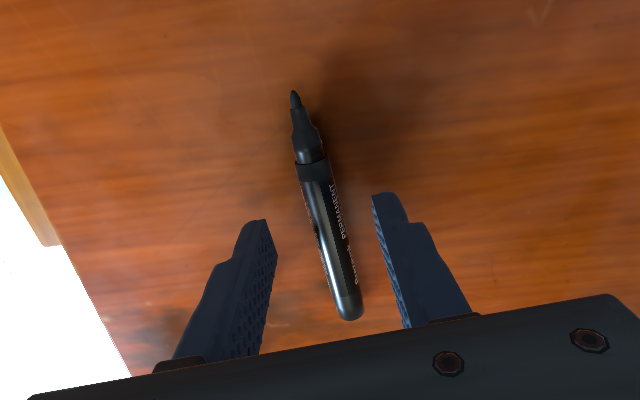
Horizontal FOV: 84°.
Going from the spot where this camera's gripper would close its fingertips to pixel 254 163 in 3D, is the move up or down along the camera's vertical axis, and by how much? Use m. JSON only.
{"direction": "up", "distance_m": 0.029}

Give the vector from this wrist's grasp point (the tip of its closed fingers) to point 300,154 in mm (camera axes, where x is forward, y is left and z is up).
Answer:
(0, 10, 31)

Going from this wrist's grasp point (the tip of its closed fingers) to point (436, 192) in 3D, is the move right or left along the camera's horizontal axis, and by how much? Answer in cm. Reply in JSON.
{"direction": "right", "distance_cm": 5.6}

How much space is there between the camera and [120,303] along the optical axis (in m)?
0.20

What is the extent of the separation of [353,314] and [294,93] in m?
0.12

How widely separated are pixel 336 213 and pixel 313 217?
11 mm

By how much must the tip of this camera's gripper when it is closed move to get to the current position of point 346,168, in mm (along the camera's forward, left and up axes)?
(17, -12, 27)

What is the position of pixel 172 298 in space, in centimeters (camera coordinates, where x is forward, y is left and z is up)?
(20.3, 8.5, -5.7)

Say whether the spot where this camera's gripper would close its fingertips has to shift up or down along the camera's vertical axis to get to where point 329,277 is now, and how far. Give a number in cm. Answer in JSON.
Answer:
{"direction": "down", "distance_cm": 2.8}

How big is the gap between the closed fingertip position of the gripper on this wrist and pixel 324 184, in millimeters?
19

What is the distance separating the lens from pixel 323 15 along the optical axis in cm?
14.2

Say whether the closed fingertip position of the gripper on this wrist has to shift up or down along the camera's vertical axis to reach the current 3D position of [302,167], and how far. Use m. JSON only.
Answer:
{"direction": "up", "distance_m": 0.026}

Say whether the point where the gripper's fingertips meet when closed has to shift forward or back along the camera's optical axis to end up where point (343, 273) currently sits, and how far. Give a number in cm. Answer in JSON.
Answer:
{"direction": "forward", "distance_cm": 2.4}

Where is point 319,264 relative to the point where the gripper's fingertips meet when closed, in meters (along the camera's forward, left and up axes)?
(0.040, 0.001, -0.024)

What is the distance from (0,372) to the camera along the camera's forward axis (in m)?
1.34

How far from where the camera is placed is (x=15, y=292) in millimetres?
1183

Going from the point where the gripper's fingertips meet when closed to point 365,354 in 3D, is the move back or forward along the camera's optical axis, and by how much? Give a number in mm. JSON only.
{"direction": "back", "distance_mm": 93}

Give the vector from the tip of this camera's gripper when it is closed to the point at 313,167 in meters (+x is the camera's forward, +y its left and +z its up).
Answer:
(0.000, 0.004, 0.025)

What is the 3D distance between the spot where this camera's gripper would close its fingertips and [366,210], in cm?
3.5
